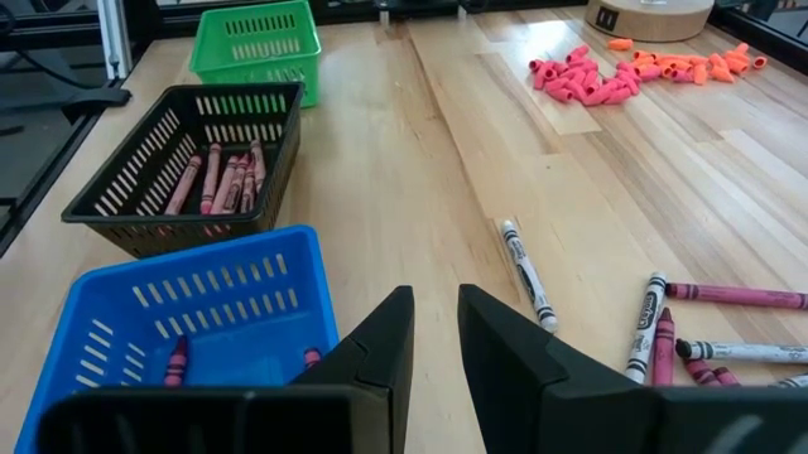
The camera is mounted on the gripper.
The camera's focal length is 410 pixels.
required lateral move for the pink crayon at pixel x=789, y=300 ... right
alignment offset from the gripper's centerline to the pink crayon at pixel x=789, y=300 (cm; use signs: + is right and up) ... (20.9, -6.3)
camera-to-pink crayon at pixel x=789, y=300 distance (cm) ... 23.1
